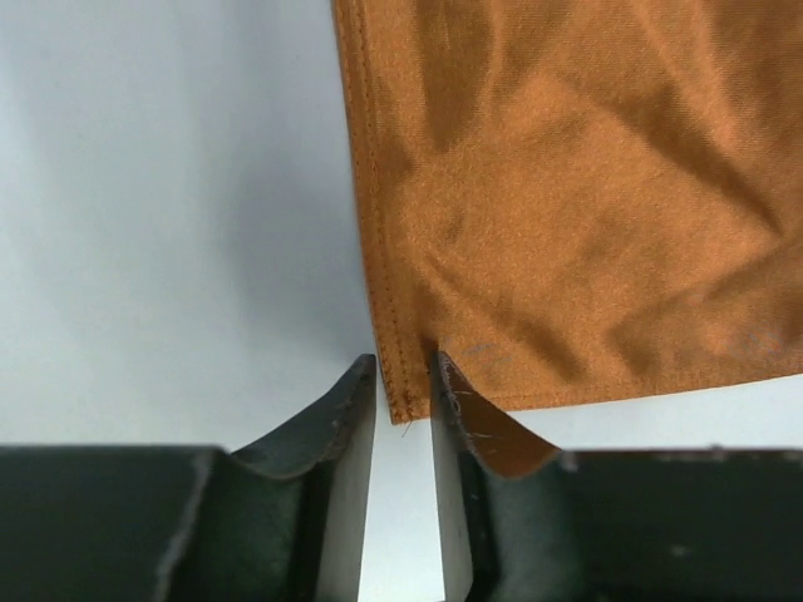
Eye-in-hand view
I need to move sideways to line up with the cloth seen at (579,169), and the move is 51 mm to the right.
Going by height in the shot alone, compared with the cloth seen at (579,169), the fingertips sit lower.
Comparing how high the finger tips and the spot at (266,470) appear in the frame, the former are higher.
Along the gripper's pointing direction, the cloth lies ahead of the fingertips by 35 mm.
